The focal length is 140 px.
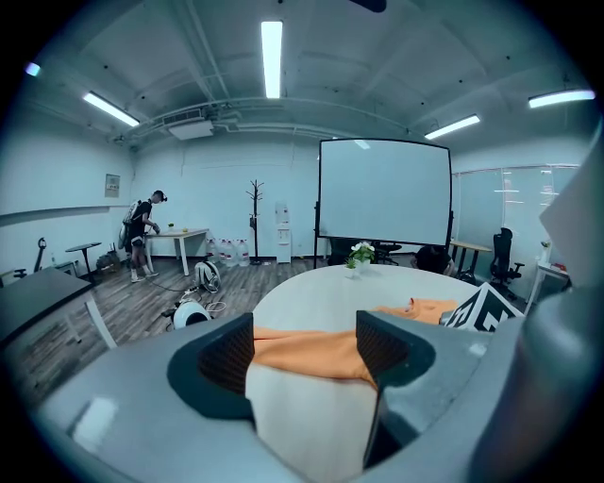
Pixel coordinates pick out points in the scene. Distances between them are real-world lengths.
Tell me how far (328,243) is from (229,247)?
2.15 metres

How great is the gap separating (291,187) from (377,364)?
313.4cm

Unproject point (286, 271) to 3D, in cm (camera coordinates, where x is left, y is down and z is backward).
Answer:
(32.5, 49.0, -255.2)

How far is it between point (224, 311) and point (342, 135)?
348.3cm

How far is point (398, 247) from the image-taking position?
2.76 metres

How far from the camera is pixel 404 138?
9.223 ft

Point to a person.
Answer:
(142, 231)

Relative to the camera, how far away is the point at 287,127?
2.26m

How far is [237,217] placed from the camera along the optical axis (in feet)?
9.26

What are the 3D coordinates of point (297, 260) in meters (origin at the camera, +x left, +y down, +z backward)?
(0.147, 0.370, -3.162)

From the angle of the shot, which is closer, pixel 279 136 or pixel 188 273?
pixel 188 273

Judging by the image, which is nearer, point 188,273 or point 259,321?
point 259,321

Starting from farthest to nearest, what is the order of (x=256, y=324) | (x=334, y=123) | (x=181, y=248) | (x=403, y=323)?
(x=334, y=123)
(x=181, y=248)
(x=256, y=324)
(x=403, y=323)

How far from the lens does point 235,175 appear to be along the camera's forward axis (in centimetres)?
270.5

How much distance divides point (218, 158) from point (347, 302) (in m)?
3.62

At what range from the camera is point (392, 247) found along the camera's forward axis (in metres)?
2.82

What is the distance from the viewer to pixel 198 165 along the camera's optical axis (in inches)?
99.95

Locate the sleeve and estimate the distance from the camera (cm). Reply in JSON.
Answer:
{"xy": [302, 353], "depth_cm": 23.1}

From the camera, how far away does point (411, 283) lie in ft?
1.78
